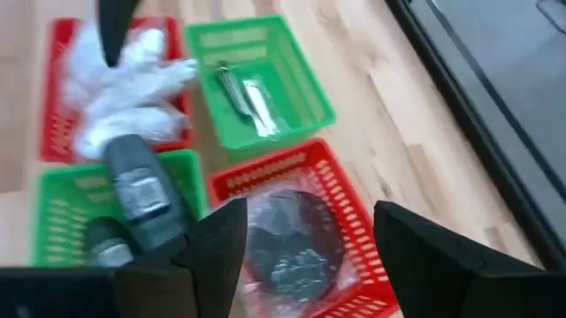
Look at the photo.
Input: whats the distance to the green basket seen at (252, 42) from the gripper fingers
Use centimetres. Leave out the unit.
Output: 28.6
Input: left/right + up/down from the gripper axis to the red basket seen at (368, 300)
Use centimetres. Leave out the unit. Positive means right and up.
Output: +6.2, -13.8
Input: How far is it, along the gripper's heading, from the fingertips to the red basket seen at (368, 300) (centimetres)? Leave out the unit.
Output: 8.7
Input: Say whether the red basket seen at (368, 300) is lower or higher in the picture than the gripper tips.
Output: lower
